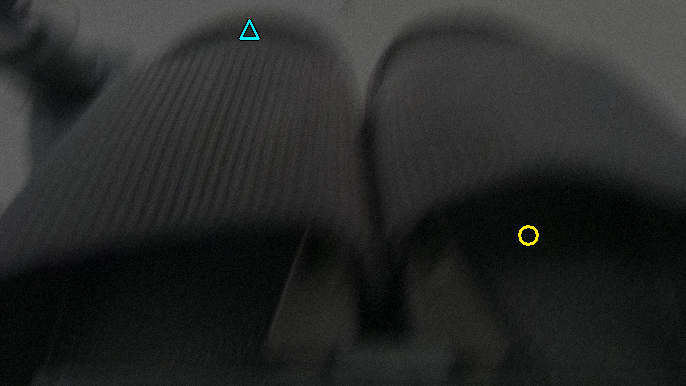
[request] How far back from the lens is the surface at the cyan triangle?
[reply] 139 mm
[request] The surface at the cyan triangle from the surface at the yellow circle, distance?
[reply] 125 mm
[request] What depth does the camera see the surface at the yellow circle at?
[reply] 104 mm
